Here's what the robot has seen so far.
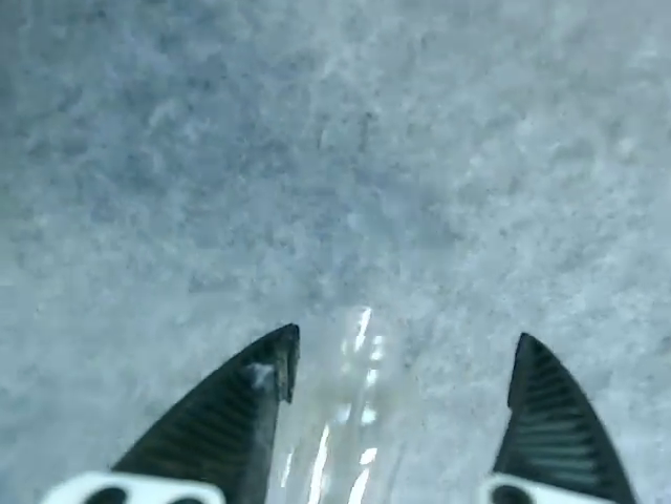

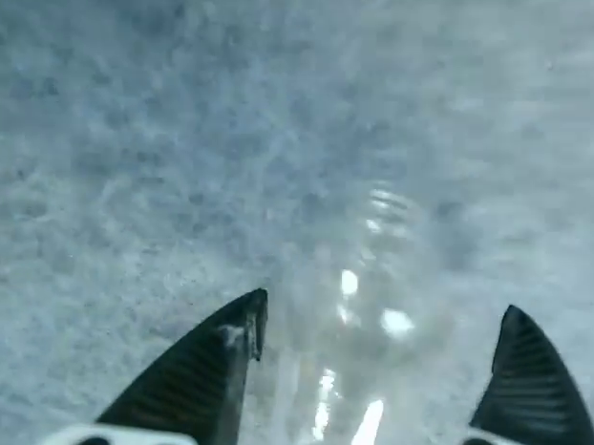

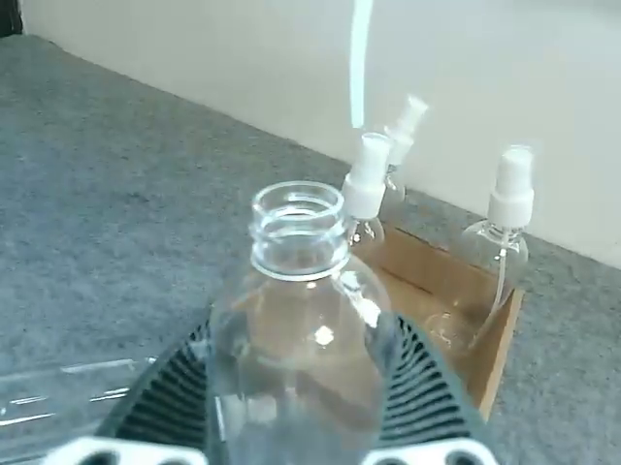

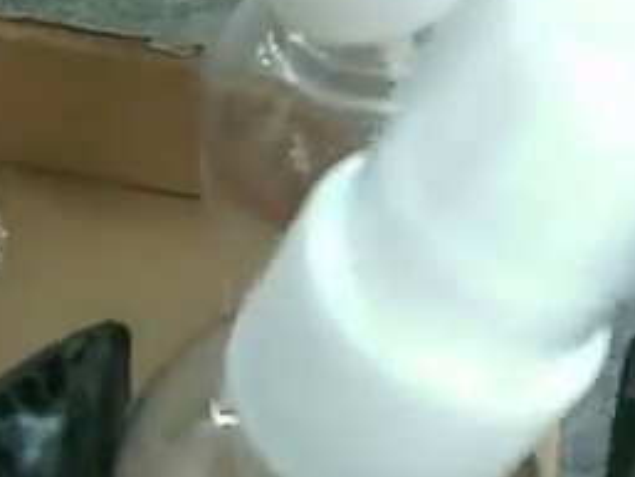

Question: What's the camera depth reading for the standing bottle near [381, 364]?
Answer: 3.0 in

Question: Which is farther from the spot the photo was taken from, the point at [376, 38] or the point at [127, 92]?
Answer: the point at [127, 92]

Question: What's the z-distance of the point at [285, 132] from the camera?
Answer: 5.1 in

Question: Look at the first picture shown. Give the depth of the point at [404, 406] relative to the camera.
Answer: 6.5 in

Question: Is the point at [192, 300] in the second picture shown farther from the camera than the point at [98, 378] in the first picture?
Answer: no

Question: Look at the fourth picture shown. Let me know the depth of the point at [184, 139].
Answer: 8.2 in

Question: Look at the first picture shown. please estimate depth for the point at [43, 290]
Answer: 5.9 in

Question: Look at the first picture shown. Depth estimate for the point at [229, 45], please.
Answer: 4.9 in

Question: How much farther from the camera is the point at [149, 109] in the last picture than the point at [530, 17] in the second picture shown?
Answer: 4.1 in

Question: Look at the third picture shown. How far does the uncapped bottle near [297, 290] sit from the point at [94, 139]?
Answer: 16.5 in

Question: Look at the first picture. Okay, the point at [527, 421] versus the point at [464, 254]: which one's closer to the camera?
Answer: the point at [527, 421]

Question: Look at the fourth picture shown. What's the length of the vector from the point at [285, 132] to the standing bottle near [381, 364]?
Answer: 2.3 in

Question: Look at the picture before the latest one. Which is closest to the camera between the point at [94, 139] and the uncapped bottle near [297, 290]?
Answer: the uncapped bottle near [297, 290]

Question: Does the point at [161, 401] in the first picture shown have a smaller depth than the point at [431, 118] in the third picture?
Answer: yes

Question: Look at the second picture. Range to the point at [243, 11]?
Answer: 4.1 in

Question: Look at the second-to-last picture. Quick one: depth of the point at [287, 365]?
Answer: 3.9 in

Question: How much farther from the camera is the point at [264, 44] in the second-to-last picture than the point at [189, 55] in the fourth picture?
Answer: 11.2 in

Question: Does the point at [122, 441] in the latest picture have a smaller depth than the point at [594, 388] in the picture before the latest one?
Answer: yes

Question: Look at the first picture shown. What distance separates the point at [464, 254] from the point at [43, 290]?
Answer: 5.2 in

